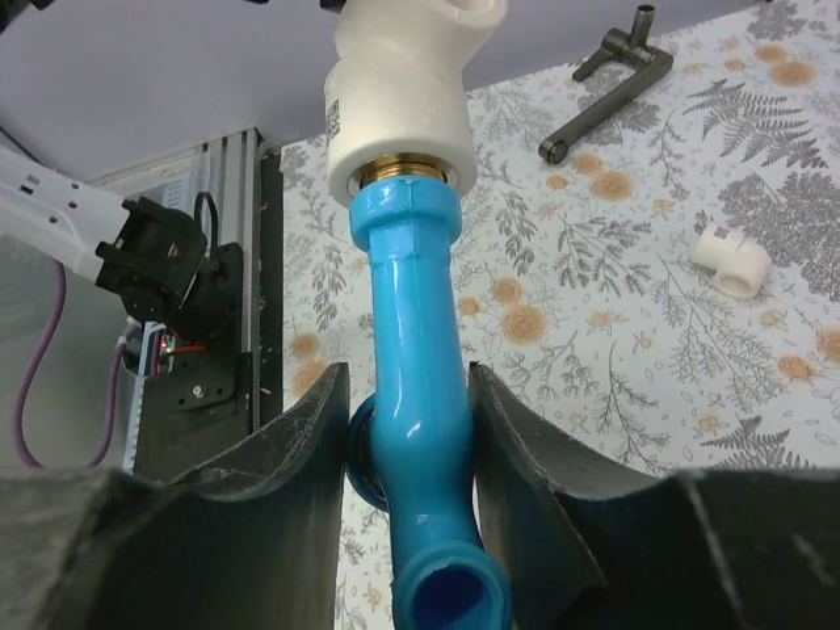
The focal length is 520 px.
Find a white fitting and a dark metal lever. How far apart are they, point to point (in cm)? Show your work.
White fitting: at (742, 263), depth ≈ 40.9 cm
Dark metal lever: at (622, 46), depth ≈ 58.9 cm
Difference in the image plane ≈ 27.0 cm
Depth difference = 58.9 − 40.9 = 18.0 cm
Straight-line distance = √(difference in the image plane² + depth difference²) = √(27.0² + 18.0²) = 32.4 cm
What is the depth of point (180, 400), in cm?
49.1
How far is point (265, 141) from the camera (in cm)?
72.6
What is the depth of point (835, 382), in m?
0.38
